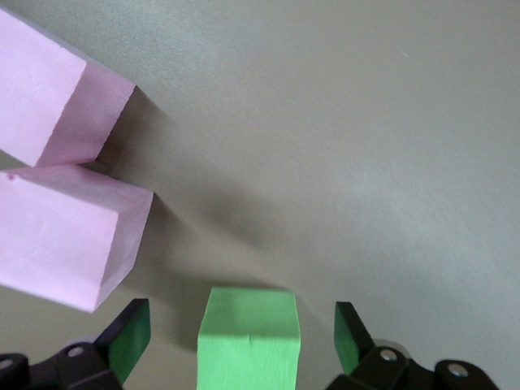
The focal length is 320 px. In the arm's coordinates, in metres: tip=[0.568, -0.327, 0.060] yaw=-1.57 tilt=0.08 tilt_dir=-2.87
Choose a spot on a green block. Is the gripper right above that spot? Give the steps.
Green block: at (249, 341)
Going straight down, the gripper lands at: (246, 268)
Offset right in the image ≈ 0.003 m
Offset up in the image ≈ -0.019 m
Image right, in the arm's axes = (cos(yaw), sin(yaw)) = (cos(-1.57), sin(-1.57)) = (0.001, -1.000)
Image up, in the arm's axes = (-sin(yaw), cos(yaw)) = (1.000, 0.001)
Move = offset right × image right + offset up × image up = 0.003 × (0.001, -1.000) + (-0.019) × (1.000, 0.001) = (-0.019, -0.003) m
New position = tip + move = (0.568, -0.327) + (-0.019, -0.003) = (0.549, -0.330) m
Length of the move = √((-0.019)² + (-0.003)²) = 0.019 m
Lined up (within 0.02 m)? 0.019 < 0.02, so yes
